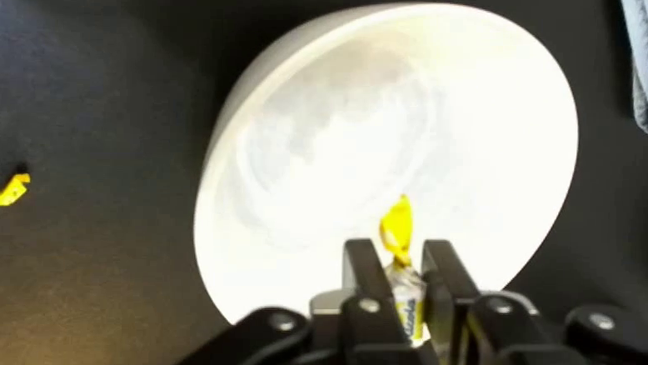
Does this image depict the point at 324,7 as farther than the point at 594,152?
No

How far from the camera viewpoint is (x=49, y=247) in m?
0.29

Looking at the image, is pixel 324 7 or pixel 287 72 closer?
pixel 287 72

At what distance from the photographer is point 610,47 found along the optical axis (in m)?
0.35

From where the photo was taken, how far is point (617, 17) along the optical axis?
337 millimetres

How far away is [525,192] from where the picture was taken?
0.28m

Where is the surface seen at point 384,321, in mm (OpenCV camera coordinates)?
(12, 28, 122)

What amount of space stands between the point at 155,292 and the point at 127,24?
0.14 metres

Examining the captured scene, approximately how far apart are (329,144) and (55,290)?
156mm

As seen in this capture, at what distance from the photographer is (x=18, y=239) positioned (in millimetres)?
278

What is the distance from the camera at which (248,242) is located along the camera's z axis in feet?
0.94

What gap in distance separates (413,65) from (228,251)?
0.12m

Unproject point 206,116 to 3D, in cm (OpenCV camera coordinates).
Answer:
(-5.4, -3.0, 28.1)

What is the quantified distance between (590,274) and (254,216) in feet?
0.92

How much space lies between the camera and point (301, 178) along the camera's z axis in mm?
298

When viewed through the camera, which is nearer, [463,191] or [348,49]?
[348,49]

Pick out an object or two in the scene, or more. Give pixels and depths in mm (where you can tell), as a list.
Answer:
- white bowl (332,133): 292 mm
- yellow-and-white wrapped candy (410,306)

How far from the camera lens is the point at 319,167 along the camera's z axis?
299 millimetres
